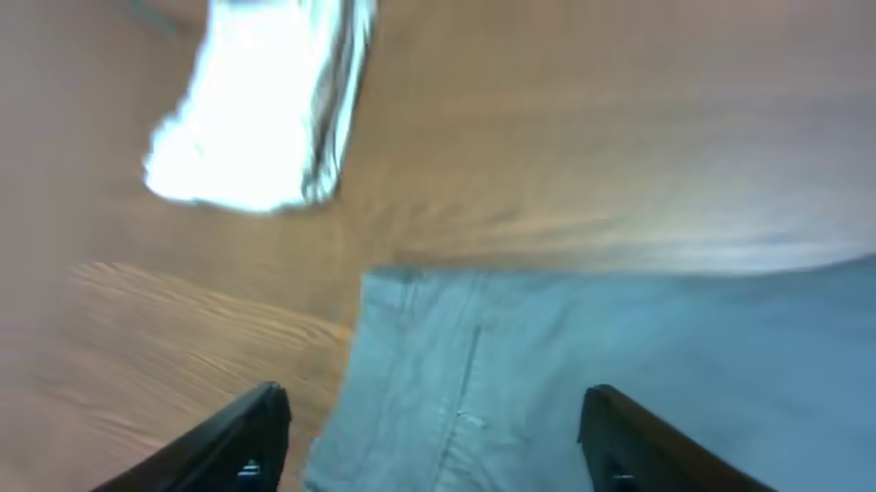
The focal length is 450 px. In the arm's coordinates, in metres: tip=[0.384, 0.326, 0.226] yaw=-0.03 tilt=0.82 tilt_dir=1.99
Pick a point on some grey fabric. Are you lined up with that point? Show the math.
Grey fabric: pixel (741, 354)
Spot straight below the gripper: (583, 386)
Gap right in the picture ≈ 0.094 m
Gap up in the picture ≈ 0.020 m
Picture right, in the arm's axes = (cos(yaw), sin(yaw)) = (cos(-0.03), sin(-0.03)) = (1.000, -0.030)
Picture up, in the arm's axes = (-sin(yaw), cos(yaw)) = (0.030, 1.000)
Move = gap right · picture right + gap up · picture up = 0.094 · (1.000, -0.030) + 0.020 · (0.030, 1.000) = (0.095, 0.017) m
Target = tip + move = (0.384, 0.326) + (0.095, 0.017) = (0.479, 0.343) m
Length of the move = √(0.095² + 0.017²) = 0.097 m
Lined up (within 0.02 m)? 0.097 ≥ 0.02, so no
